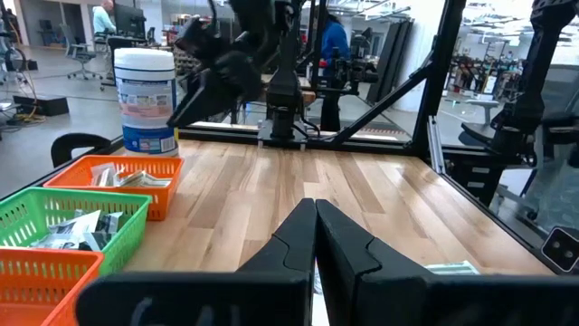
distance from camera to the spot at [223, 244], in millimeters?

377 mm

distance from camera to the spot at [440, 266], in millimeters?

363 mm

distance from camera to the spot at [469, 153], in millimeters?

767 mm

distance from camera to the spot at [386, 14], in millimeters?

3259 mm

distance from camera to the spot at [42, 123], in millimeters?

3373 mm

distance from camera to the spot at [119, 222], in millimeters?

352 mm

